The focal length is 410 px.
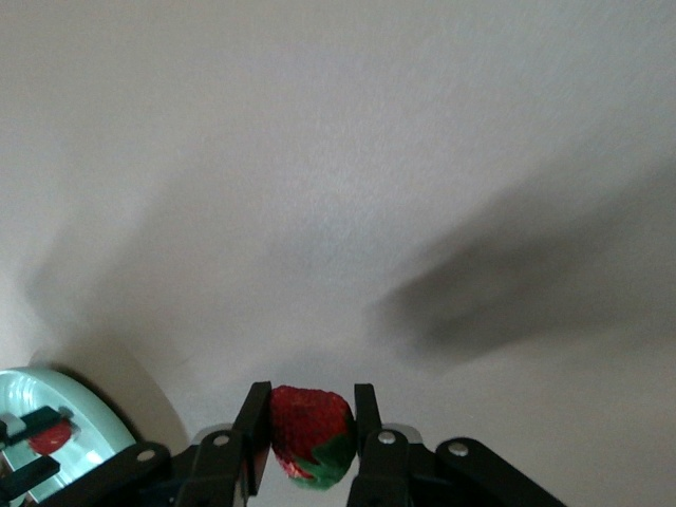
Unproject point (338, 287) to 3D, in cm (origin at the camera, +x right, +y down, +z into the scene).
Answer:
(-0.1, 1.5, 19.4)

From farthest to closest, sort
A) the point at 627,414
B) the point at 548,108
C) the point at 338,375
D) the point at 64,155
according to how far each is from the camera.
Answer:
the point at 64,155, the point at 338,375, the point at 627,414, the point at 548,108

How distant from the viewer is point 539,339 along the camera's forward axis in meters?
0.16

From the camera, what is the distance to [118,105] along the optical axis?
0.21 metres

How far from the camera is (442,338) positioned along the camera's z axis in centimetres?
18.0

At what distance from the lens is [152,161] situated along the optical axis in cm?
21.5

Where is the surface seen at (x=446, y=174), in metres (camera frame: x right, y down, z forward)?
(0.040, -0.031, 0.157)

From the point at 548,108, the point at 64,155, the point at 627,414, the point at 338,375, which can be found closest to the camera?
the point at 548,108

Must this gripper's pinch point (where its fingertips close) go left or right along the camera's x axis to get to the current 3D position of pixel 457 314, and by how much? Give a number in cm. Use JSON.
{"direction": "right", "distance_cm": 6.1}

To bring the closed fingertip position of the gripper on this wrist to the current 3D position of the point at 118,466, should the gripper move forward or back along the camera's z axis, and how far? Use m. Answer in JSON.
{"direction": "back", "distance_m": 0.060}

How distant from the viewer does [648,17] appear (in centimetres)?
11.9

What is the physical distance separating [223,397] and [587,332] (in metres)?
0.21

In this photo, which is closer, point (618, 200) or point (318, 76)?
point (618, 200)

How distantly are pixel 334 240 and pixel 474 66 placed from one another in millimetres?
89

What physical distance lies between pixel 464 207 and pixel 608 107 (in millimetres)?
56

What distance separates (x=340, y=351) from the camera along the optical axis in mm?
206

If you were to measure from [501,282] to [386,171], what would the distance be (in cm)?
6.4

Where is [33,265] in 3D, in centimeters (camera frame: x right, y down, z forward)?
(-22.5, 0.8, 29.6)

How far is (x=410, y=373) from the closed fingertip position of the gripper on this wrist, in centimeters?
5.3

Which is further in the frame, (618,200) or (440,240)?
(440,240)

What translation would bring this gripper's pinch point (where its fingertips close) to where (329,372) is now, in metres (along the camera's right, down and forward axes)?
(0.005, 0.002, 0.050)

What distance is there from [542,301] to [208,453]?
0.422 feet

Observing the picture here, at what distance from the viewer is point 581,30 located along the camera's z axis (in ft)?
0.41

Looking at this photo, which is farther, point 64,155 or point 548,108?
point 64,155

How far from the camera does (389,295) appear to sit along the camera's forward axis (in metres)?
0.18

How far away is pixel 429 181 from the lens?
16.0 cm

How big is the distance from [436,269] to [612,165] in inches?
2.81
